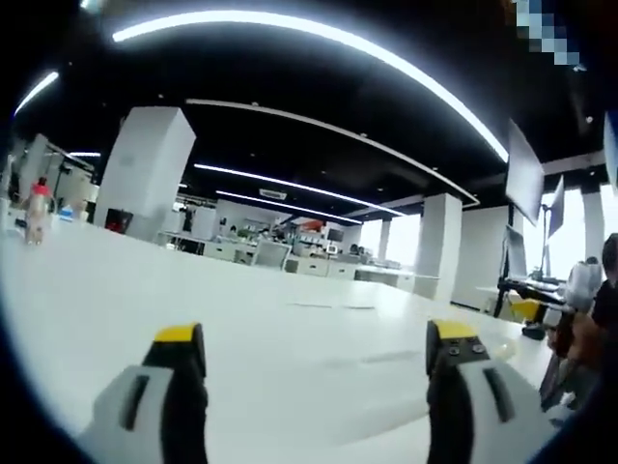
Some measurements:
### The surface at (450, 205): less than 6ft from camera? (Y/N)
N

### If I drew a straight line from the surface at (402, 101) to the surface at (319, 216), how long would it be? Reply in plain English.
The surface at (402, 101) and the surface at (319, 216) are 12.5ft apart.

### closer to camera: the surface at (347, 329) or the surface at (366, 96)? Reply in plain English.
Of the two, the surface at (347, 329) and the surface at (366, 96), the one nearest the camera is the surface at (347, 329).

